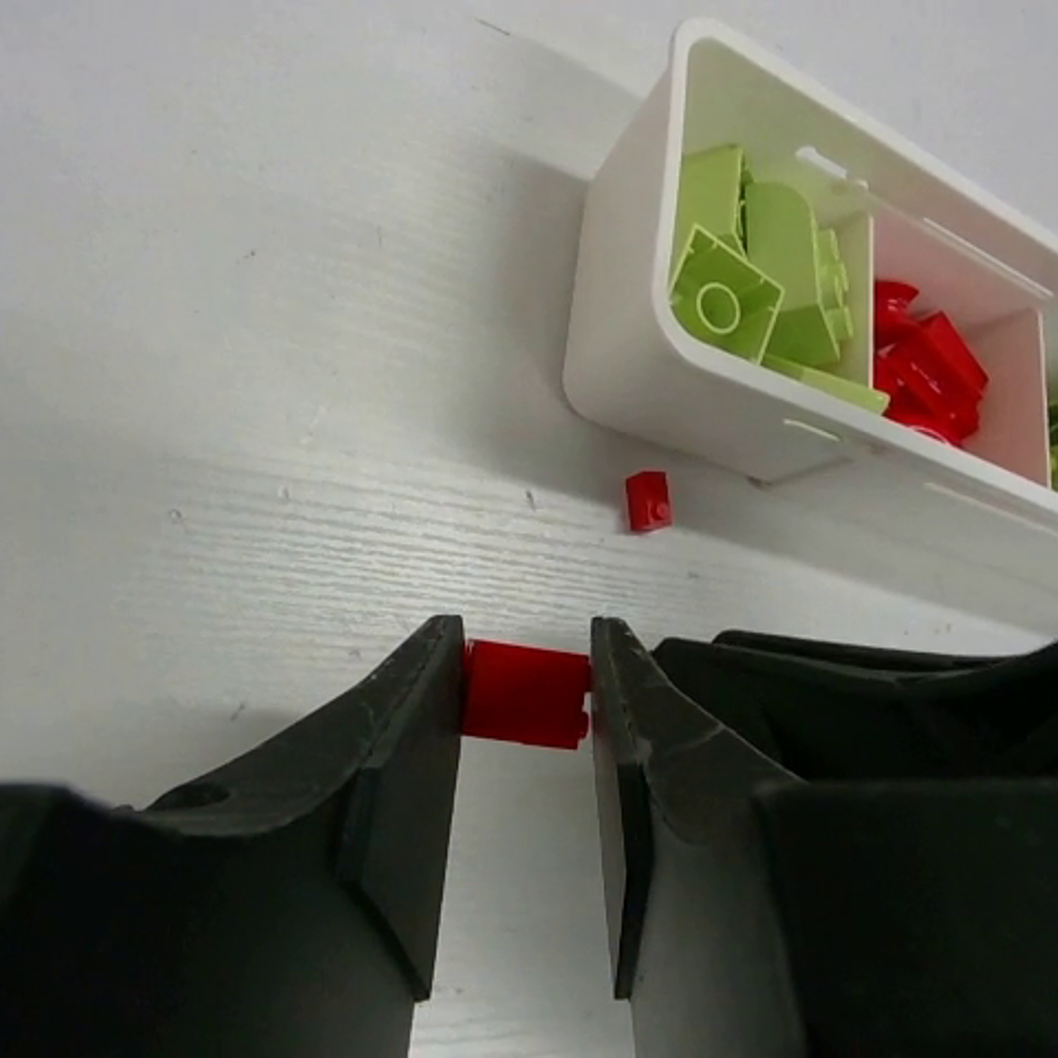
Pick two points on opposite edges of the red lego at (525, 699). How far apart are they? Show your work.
True size ≈ 1.5 cm
Endpoints: (520, 741), (533, 649)
Size in the image = sqrt((533 - 520)^2 + (741 - 649)^2) = 93 px
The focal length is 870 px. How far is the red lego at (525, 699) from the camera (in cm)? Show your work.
Distance = focal length * true size / size in the image = 870 * 1.5 / 93 = 14.0 cm
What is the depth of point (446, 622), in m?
0.141
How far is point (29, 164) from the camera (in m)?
0.189
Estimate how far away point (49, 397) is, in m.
0.182
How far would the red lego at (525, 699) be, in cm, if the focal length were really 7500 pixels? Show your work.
Distance = focal length * true size / size in the image = 7500 * 1.5 / 93 = 121.0 cm
